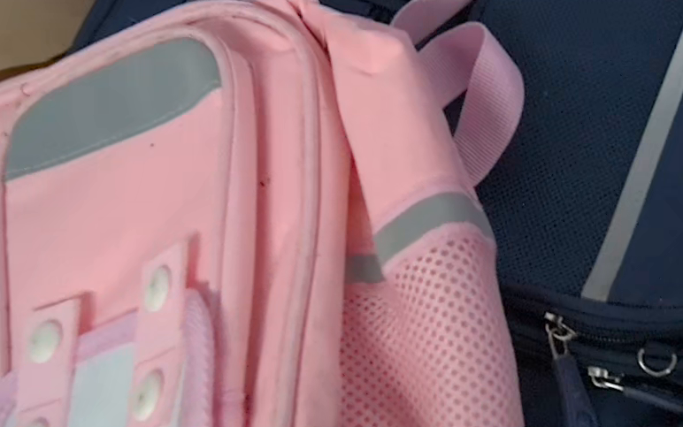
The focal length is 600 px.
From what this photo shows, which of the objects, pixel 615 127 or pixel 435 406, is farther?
pixel 615 127

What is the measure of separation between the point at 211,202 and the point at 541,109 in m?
0.13

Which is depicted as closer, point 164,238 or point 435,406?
point 435,406

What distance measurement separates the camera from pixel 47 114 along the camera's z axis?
0.27 m

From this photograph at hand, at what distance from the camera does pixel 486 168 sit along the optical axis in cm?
23.5

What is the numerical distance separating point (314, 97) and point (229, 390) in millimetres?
89

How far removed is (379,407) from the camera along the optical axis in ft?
0.56

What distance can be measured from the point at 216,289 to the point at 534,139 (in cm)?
13.1

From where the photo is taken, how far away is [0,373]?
0.25m

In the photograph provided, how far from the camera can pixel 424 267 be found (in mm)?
166

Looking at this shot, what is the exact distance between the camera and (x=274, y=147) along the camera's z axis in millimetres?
207

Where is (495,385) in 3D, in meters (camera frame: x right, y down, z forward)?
(0.042, 0.044, 0.156)

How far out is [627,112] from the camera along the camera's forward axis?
0.22 m

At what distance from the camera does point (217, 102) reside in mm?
217

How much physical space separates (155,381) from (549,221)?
143 millimetres

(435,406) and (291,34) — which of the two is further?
(291,34)

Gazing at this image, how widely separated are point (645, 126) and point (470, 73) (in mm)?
73

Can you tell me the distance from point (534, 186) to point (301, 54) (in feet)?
0.32

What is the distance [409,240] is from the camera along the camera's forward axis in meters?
0.17

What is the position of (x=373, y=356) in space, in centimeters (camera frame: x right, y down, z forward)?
(1.1, 3.9, 17.5)

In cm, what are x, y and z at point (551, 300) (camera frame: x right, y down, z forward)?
(7.8, 3.0, 20.8)
